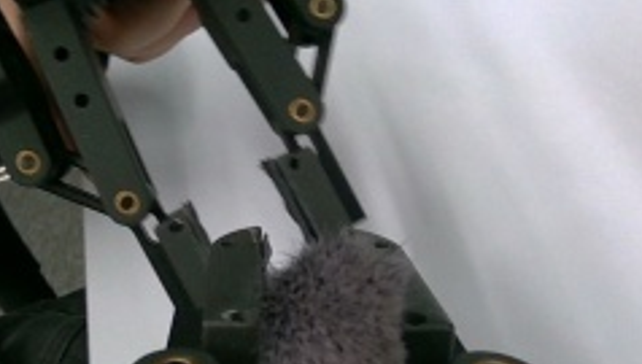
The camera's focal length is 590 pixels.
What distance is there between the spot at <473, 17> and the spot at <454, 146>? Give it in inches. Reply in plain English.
The direct distance between the spot at <473, 17> and the spot at <454, 146> works out to 3.1 inches.
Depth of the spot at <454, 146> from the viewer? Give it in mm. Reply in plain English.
The camera sees the spot at <454, 146> at a depth of 264 millimetres.
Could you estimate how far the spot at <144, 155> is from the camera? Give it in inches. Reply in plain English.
Measured from the camera, the spot at <144, 155> is 11.5 inches away.
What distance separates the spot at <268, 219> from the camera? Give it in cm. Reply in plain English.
The spot at <268, 219> sits 25.6 centimetres from the camera.
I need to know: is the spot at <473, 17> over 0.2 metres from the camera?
Yep
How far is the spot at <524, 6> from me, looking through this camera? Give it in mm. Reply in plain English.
Seen from the camera, the spot at <524, 6> lies at a depth of 303 millimetres.
